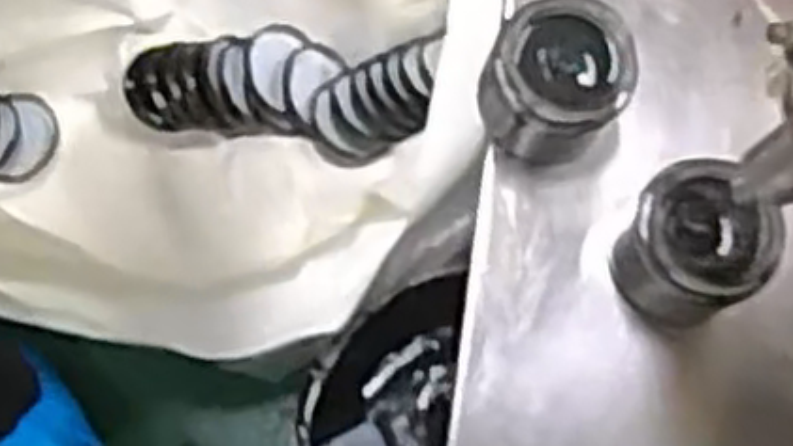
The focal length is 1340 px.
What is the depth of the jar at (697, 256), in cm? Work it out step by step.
Opposite edges: (612, 248), (784, 247)
True size ≈ 8.0 cm
Size in pixels = √((784 - 612)² + (248 - 247)²) = 172 px
Distance from the camera = focal length × true size / size in pixels = 1340 × 8.0 / 172 = 62.3 cm
